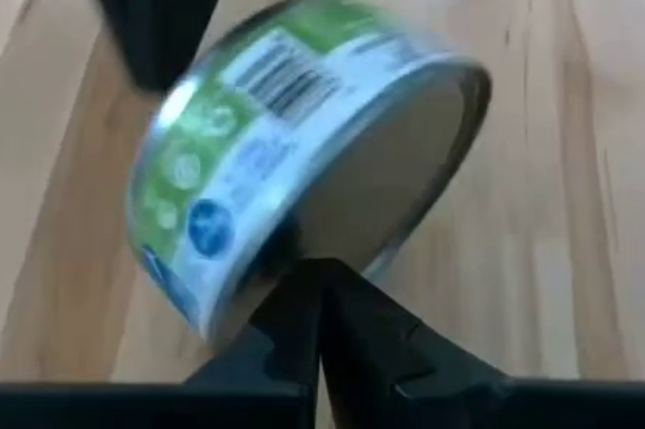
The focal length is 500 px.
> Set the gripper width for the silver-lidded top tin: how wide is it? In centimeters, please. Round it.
7 cm
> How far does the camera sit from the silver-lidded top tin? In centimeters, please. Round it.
8 cm
